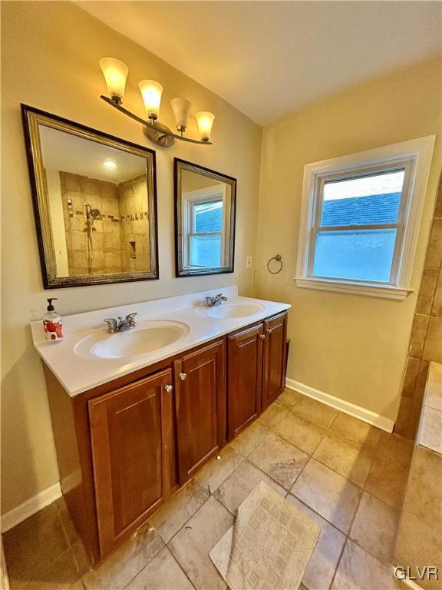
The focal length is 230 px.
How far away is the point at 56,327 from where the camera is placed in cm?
110

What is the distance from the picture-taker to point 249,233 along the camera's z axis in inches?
88.5

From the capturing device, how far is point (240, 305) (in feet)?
6.41

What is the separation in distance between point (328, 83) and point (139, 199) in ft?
5.08

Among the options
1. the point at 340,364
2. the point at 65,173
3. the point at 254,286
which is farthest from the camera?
the point at 254,286

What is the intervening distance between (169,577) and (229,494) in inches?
16.7

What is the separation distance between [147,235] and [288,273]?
1.32 meters

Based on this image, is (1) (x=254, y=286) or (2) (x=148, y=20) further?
(1) (x=254, y=286)

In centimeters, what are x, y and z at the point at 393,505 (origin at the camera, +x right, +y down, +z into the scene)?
(94, 115, 124)

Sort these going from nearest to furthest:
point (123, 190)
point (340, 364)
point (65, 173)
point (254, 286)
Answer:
point (65, 173)
point (123, 190)
point (340, 364)
point (254, 286)

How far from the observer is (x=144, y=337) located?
1.38m

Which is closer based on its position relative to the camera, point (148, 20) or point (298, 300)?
point (148, 20)

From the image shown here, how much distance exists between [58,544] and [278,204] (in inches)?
104

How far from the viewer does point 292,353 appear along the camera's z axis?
2230mm

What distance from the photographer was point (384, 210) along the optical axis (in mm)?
1653

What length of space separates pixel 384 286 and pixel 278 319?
791mm

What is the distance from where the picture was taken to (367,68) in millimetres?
1449

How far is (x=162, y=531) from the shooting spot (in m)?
1.11

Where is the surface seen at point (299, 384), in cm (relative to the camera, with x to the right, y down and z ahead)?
(77, 87, 221)

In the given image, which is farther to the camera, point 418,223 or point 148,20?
point 418,223

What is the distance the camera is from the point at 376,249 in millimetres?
1715

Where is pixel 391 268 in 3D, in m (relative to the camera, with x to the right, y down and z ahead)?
(1.24, -0.19, 1.65)

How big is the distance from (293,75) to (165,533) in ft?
9.08
